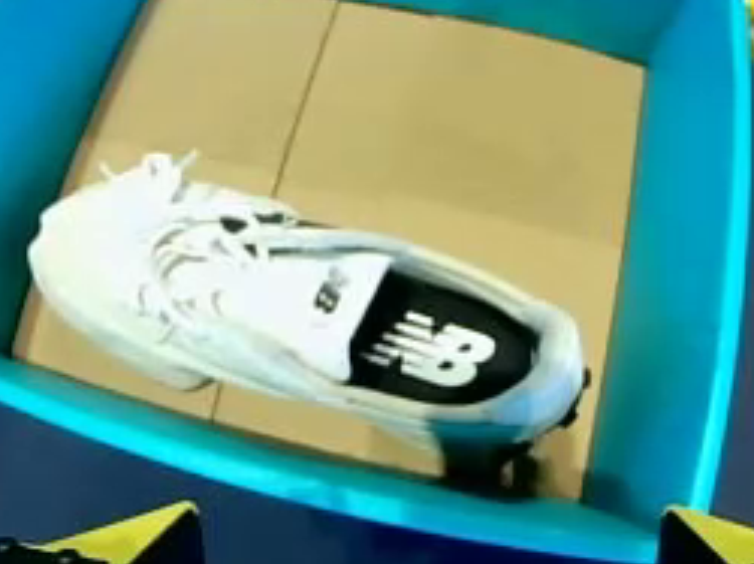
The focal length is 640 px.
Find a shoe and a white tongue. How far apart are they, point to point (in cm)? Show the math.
Shoe: pixel (197, 282), depth ≈ 25.9 cm
White tongue: pixel (306, 300), depth ≈ 24.3 cm
Difference in the image plane ≈ 5.2 cm
Depth difference = 25.9 - 24.3 = 1.6 cm
Distance = √(difference in the image plane² + depth difference²) = √(5.2² + 1.6²) = 5.4 cm
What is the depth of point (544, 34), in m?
0.39
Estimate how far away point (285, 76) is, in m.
0.38
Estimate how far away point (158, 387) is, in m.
0.34
